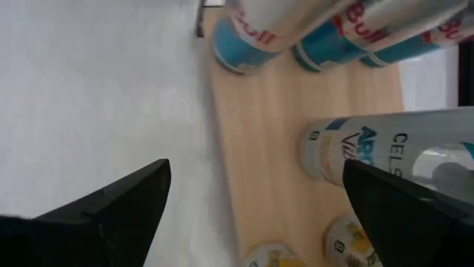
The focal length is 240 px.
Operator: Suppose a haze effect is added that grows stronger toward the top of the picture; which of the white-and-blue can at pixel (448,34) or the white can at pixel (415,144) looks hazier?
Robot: the white-and-blue can
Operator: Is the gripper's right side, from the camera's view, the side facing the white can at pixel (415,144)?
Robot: yes
